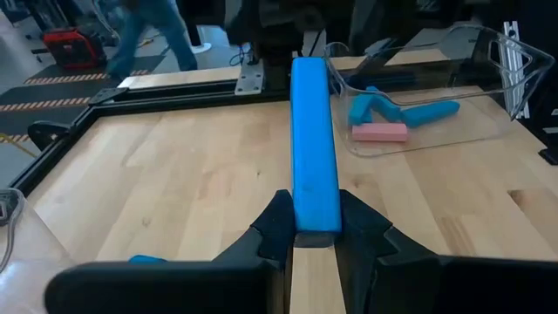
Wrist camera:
Q1. The cyan block at pixel (x=419, y=116) would fall on which page of a book spread, right or left, if the image is printed mirrored?
A1. Left

Q2. To get the cyan block at pixel (x=419, y=116) sharp after focusing on the blue bar at pixel (x=315, y=166), would the focus have to move farther out?
A2. Yes

Q3. Interpolating halfway from the blue bar at pixel (x=315, y=166) toward the cyan block at pixel (x=419, y=116), is the new point to the left or right of where you started?
A3. Right

Q4. With y measured upward from the image's bottom edge, which of the cyan block at pixel (x=419, y=116) or the blue bar at pixel (x=315, y=166) comes first when sorting by y ascending?
A4. The blue bar

